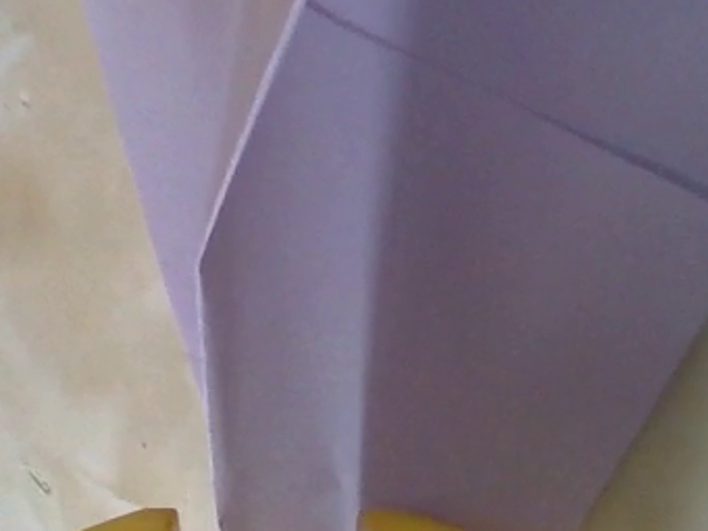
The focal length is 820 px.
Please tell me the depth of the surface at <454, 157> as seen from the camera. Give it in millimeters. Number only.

89

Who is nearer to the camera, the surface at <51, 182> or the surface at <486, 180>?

surface at <486, 180>

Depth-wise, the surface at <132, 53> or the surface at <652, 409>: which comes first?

surface at <652, 409>

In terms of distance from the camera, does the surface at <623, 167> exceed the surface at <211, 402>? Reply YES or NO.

NO

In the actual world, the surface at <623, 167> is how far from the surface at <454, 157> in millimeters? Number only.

17

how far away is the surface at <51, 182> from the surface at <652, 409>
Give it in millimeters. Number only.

88

